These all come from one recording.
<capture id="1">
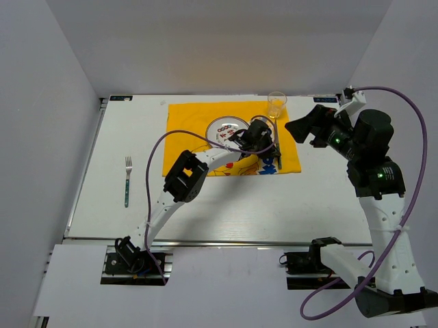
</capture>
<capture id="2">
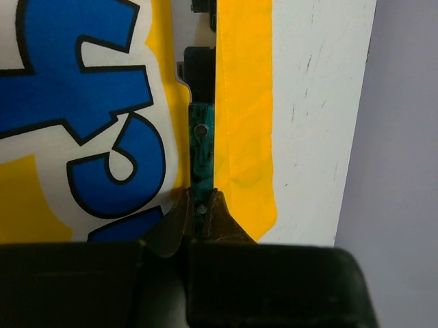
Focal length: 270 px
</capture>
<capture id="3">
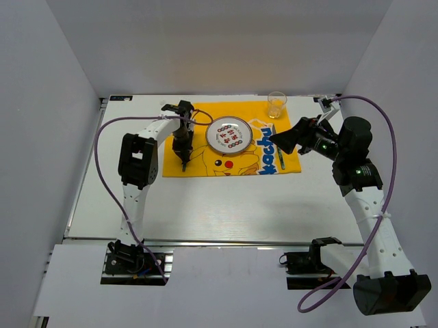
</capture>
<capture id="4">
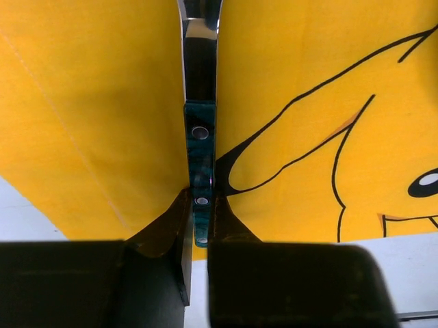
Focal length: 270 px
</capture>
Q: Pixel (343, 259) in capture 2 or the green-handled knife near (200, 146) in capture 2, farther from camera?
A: the green-handled knife near (200, 146) in capture 2
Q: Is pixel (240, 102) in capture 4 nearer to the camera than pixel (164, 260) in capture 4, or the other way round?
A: pixel (164, 260) in capture 4
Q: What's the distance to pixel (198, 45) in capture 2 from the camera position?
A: approx. 10.9 centimeters
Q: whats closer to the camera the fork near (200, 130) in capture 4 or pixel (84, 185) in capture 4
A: the fork near (200, 130) in capture 4
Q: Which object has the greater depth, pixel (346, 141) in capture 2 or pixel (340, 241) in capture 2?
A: pixel (340, 241) in capture 2
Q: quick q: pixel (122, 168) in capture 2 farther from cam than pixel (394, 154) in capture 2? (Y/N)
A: N
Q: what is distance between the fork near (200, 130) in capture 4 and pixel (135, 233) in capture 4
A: approx. 10.1 centimeters
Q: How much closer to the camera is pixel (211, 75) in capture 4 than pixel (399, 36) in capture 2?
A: 25.4 centimeters
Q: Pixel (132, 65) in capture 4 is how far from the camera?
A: approx. 9.1 centimeters
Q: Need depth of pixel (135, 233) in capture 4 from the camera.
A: approx. 17.1 centimeters
